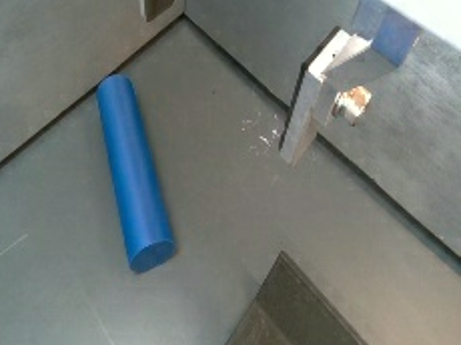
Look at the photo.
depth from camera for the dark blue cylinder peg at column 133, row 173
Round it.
28 cm
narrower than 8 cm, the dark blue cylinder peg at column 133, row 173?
yes
